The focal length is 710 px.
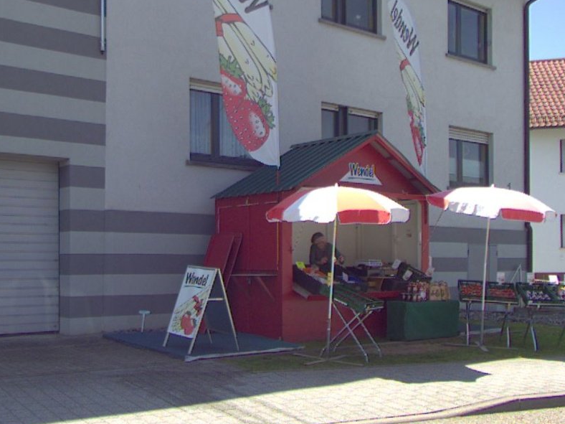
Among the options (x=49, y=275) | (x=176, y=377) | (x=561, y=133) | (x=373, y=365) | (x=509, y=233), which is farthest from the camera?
(x=561, y=133)

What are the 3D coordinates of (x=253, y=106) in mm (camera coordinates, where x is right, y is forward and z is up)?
(-432, 10089, 1416)

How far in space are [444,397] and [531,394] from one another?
3.09 feet

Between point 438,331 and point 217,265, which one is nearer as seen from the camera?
point 217,265

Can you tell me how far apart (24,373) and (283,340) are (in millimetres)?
3788

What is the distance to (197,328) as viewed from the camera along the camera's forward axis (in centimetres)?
1013

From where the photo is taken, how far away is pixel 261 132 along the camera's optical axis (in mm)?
10127

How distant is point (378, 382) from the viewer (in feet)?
24.6

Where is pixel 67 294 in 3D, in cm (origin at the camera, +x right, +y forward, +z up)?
(-306, 971, -113)

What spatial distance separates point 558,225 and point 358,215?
22.8 metres

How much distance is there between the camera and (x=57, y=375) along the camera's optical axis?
21.8 ft

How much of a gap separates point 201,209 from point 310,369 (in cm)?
425

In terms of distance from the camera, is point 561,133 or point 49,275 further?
point 561,133

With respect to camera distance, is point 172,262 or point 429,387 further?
point 172,262

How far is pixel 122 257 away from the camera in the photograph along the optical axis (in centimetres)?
1032

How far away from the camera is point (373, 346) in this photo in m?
9.80

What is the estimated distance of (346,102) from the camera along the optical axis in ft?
46.6

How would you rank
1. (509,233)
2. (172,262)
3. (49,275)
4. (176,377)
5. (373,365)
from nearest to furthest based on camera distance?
(176,377) → (373,365) → (49,275) → (172,262) → (509,233)

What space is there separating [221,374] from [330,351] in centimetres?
220

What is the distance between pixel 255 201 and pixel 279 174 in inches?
20.0

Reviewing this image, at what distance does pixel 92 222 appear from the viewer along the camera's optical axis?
33.0 ft

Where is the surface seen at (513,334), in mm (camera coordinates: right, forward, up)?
(3485, 11575, -1841)

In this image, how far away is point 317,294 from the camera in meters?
10.1
